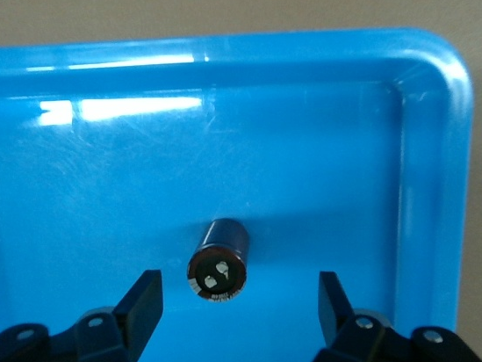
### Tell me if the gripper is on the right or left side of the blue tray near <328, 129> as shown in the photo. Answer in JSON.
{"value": "left"}

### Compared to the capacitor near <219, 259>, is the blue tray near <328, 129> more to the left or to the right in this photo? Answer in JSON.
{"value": "right"}

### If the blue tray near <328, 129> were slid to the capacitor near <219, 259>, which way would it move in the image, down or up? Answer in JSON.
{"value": "down"}

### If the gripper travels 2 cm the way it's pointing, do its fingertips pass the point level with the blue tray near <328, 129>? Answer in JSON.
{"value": false}

